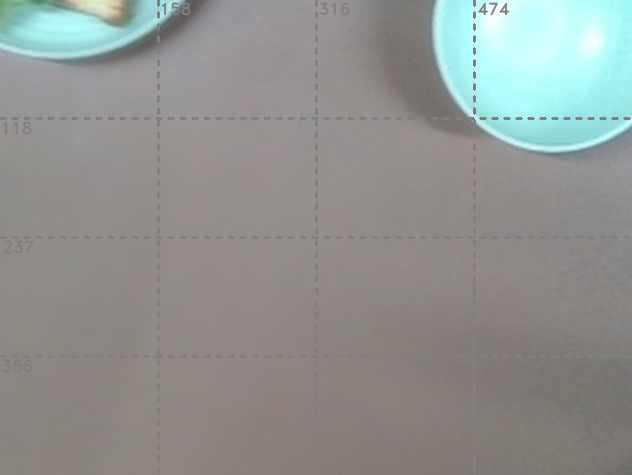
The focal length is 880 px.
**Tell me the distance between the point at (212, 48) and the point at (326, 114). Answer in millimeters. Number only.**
80

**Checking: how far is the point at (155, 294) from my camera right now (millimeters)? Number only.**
567

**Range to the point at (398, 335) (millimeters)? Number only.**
568

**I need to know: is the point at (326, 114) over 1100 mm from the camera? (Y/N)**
N

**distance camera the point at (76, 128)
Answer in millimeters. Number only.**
548

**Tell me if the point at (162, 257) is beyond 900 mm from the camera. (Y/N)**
N

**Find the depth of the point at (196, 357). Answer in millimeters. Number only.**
574

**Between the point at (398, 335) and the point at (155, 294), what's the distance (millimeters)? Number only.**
158

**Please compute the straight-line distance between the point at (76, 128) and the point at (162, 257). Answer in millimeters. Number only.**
97

